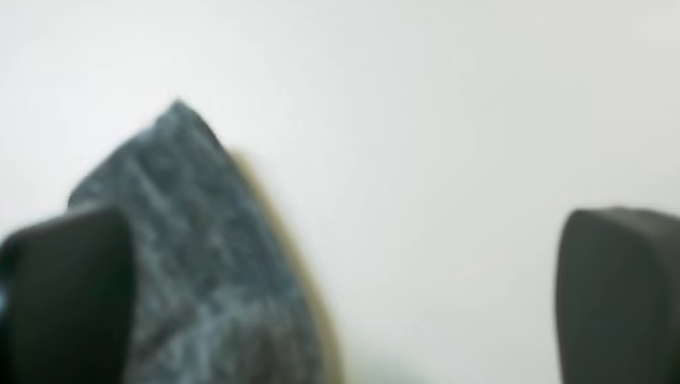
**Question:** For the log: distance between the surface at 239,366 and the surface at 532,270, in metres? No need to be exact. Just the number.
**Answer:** 0.07

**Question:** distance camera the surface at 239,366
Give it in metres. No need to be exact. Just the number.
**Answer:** 0.15

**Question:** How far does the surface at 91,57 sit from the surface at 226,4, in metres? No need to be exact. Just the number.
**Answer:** 0.03

